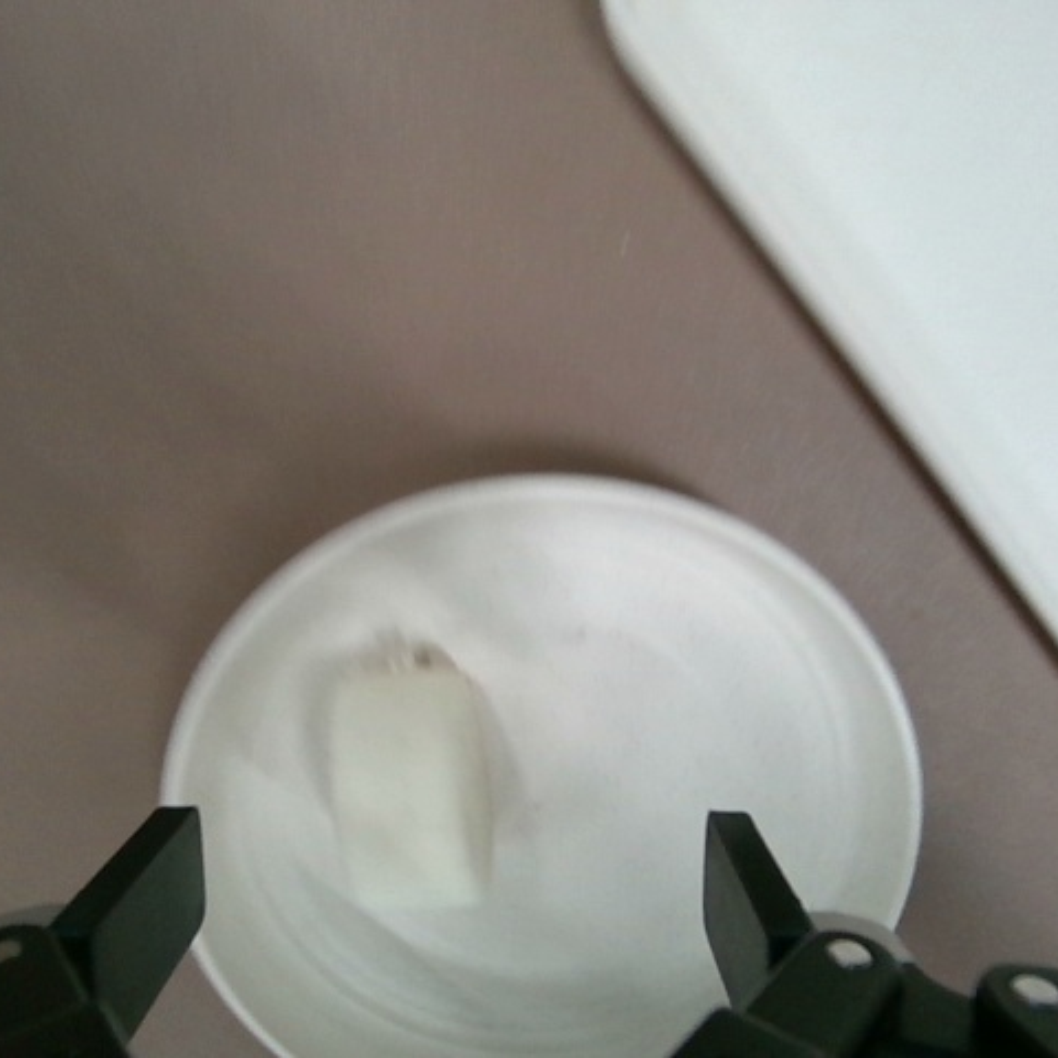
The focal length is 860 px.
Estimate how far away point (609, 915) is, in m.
0.254
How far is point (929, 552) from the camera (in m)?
0.232
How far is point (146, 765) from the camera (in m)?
0.246
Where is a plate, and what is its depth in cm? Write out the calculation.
Position in the image: (668, 671)
Endpoints: (166, 767), (918, 767)
Span in pixels = 918 − 166 = 752 px
Actual span ≈ 19.9 cm
Distance = focal length × actual span ÷ span in pixels = 860 × 19.9 ÷ 752 = 22.8 cm
